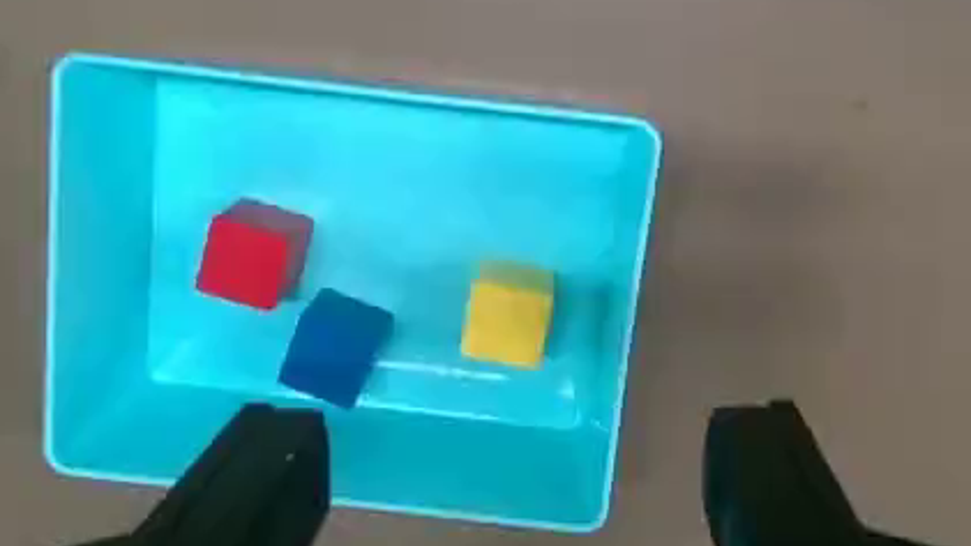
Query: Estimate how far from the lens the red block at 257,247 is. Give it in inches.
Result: Around 20.8in.
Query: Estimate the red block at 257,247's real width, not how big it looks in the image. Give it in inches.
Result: Maybe 2.2in.
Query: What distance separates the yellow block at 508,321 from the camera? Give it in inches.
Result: About 20.8in.
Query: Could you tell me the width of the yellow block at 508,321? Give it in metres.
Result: About 0.049m.
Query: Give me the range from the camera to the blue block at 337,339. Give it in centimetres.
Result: Estimated at 53.8cm.
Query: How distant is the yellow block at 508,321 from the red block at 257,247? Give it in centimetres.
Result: Close to 15.5cm.
